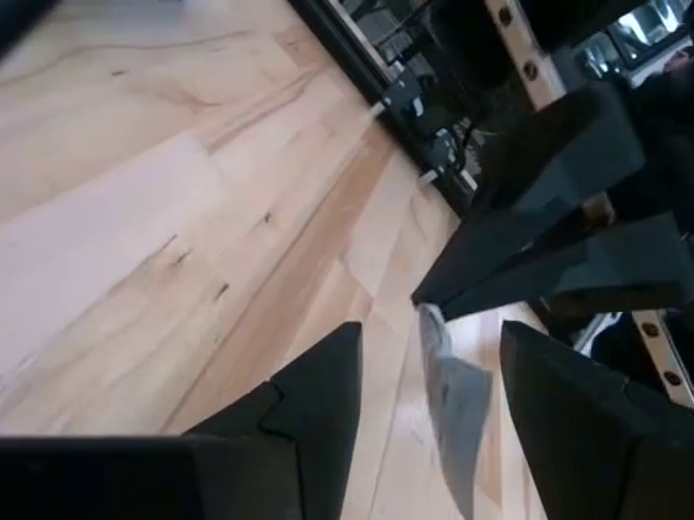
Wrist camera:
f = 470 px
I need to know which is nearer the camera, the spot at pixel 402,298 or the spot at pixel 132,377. It's the spot at pixel 132,377.
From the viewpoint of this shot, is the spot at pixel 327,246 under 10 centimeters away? no
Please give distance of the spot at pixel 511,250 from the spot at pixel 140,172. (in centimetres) I'd say 21 centimeters.
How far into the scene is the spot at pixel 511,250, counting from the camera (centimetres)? Approximately 13 centimeters.
